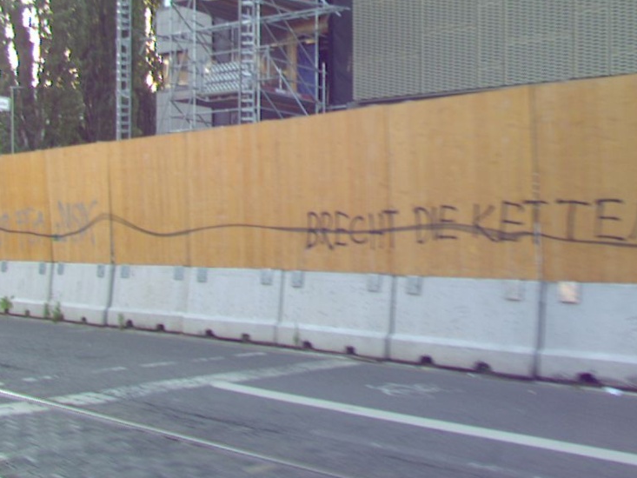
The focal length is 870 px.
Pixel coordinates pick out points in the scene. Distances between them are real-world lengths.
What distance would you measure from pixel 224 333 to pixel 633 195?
6240 mm

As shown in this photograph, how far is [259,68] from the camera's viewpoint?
25.1m

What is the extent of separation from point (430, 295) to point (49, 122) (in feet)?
138

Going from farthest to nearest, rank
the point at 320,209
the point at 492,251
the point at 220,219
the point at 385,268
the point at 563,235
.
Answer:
1. the point at 220,219
2. the point at 320,209
3. the point at 385,268
4. the point at 492,251
5. the point at 563,235

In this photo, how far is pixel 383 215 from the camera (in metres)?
10.5

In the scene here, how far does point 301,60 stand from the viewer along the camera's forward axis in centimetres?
2945

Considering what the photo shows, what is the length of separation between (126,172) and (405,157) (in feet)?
19.0

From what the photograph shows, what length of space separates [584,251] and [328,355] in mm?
3697

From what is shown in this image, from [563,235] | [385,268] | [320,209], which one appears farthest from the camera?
[320,209]

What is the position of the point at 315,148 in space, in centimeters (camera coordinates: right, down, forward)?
(-3, -115, 1125)

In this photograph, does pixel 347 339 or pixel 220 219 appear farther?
pixel 220 219

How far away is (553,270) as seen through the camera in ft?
29.4

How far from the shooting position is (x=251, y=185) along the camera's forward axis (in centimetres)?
1217

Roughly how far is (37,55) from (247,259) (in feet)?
124

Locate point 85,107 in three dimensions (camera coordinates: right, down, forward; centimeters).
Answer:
(-1448, -800, 5442)

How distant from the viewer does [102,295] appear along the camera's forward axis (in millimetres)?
14631

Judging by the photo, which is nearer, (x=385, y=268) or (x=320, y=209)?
(x=385, y=268)

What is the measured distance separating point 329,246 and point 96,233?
5316 millimetres

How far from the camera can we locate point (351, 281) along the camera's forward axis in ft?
35.7

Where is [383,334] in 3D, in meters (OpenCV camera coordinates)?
(0.79, 1.11, 10.42)

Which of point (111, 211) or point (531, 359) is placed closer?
point (531, 359)

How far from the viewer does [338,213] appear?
11.0 meters

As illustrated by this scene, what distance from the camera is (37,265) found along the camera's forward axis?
16268 millimetres
